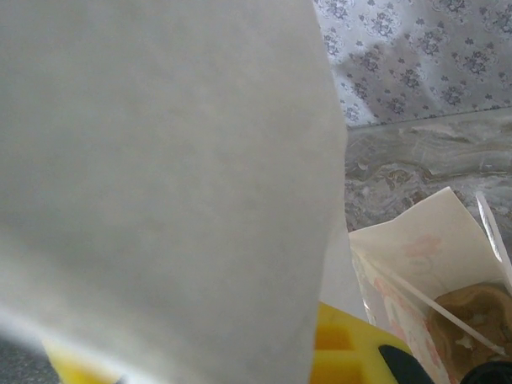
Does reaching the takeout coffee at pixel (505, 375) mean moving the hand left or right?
Right
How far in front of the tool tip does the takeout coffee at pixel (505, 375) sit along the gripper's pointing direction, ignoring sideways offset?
11.8 centimetres
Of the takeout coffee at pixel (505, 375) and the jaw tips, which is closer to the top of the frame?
The jaw tips
